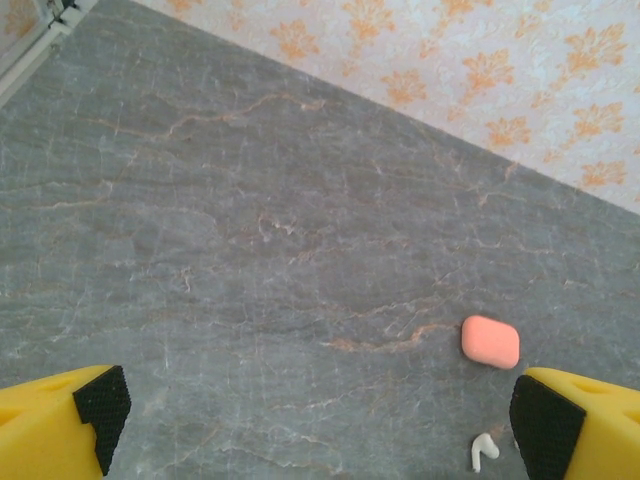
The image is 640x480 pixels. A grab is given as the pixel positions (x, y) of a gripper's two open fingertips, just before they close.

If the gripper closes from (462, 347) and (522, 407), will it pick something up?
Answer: No

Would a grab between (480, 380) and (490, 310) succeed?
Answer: Yes

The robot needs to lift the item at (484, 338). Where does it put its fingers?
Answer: [[484, 376], [485, 313]]

